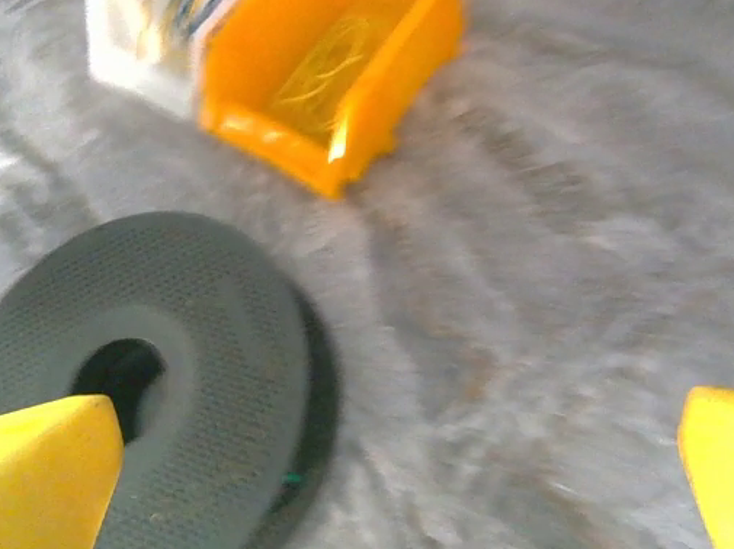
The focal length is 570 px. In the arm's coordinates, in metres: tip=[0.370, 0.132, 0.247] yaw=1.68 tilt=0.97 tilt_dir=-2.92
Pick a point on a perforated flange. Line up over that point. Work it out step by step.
Perforated flange: at (162, 312)
Going straight down, the gripper lands at: (473, 493)
Offset right in the picture ≈ -0.152 m
Offset up in the picture ≈ 0.084 m
Picture right, in the arm's axes = (cos(yaw), sin(yaw)) = (cos(1.68), sin(1.68)) = (-0.109, 0.994)
Picture up, in the arm's axes = (-sin(yaw), cos(yaw)) = (-0.994, -0.109)
Move = offset right × picture right + offset up × picture up = -0.152 × (-0.109, 0.994) + 0.084 × (-0.994, -0.109) = (-0.067, -0.160) m
Goal = tip + move = (0.370, 0.132) + (-0.067, -0.160) = (0.303, -0.028) m
Distance to move = √((-0.067)² + (-0.160)²) = 0.173 m
Lined up before the move (within 0.02 m)? 0.173 ≥ 0.02, so no
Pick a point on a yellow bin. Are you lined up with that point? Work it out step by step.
Yellow bin: at (323, 53)
Going straight down, the gripper lands at: (473, 493)
Offset right in the picture ≈ -0.088 m
Offset up in the picture ≈ 0.298 m
Picture right, in the arm's axes = (cos(yaw), sin(yaw)) = (cos(1.68), sin(1.68)) = (-0.109, 0.994)
Picture up, in the arm's axes = (-sin(yaw), cos(yaw)) = (-0.994, -0.109)
Move = offset right × picture right + offset up × picture up = -0.088 × (-0.109, 0.994) + 0.298 × (-0.994, -0.109) = (-0.287, -0.120) m
Goal = tip + move = (0.370, 0.132) + (-0.287, -0.120) = (0.083, 0.012) m
Distance to move = √((-0.287)² + (-0.120)²) = 0.311 m
Lined up (within 0.02 m)? 0.311 ≥ 0.02, so no
